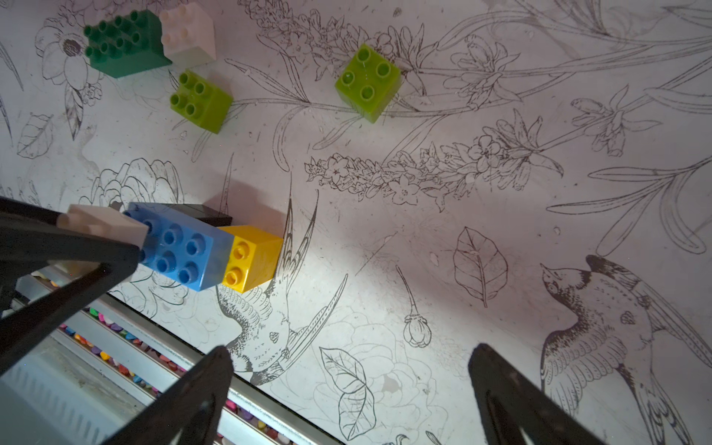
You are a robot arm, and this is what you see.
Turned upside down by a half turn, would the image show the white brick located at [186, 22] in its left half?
no
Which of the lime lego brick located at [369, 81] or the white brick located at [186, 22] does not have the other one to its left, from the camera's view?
the white brick
